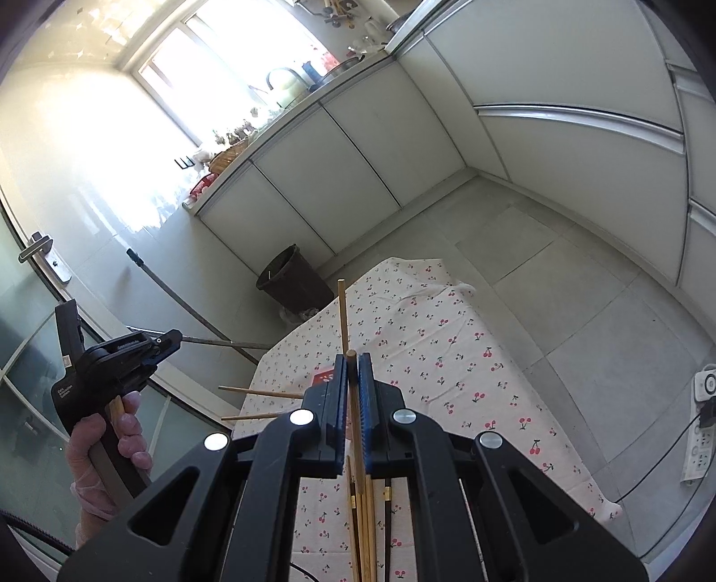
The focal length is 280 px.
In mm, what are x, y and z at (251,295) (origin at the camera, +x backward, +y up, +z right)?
(-1292, 1, -498)

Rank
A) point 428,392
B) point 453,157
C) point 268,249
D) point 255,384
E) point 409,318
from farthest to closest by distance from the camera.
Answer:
point 268,249
point 453,157
point 255,384
point 409,318
point 428,392

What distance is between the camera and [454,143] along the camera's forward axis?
1.118 meters

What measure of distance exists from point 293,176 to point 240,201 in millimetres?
289

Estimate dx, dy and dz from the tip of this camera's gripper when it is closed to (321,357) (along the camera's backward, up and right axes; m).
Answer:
(-0.453, -0.097, -0.071)

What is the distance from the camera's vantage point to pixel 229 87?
52.67 inches

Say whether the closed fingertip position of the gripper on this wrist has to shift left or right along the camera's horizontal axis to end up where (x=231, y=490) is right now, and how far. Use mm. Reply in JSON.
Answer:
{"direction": "left", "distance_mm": 34}

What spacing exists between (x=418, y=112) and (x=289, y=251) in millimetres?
905

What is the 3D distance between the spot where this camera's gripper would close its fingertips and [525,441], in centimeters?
25.3

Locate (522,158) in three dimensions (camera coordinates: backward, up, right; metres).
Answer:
(-0.670, 0.432, 0.534)

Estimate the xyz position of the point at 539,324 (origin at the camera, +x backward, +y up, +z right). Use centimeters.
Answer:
(-56.9, -7.2, 46.2)

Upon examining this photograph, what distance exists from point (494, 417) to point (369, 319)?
331mm

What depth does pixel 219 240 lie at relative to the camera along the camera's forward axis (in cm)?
128.8

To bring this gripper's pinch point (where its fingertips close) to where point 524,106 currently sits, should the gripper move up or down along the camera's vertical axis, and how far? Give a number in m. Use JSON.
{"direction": "up", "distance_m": 0.513}

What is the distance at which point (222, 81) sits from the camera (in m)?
1.303

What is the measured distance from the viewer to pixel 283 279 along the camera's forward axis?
1.127 meters

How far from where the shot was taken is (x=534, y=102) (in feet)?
1.388

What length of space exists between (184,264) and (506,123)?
127.6cm

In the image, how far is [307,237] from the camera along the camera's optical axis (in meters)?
1.341

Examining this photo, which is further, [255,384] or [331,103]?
[331,103]

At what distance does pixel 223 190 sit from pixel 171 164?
1.574 ft

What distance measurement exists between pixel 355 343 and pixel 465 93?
862 millimetres

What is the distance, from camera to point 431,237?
1.145m

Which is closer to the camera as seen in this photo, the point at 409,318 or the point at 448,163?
the point at 409,318

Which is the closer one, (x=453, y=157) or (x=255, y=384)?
(x=255, y=384)

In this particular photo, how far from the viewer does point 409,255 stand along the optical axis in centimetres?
116.1

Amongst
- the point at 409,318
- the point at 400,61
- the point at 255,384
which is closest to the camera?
the point at 409,318
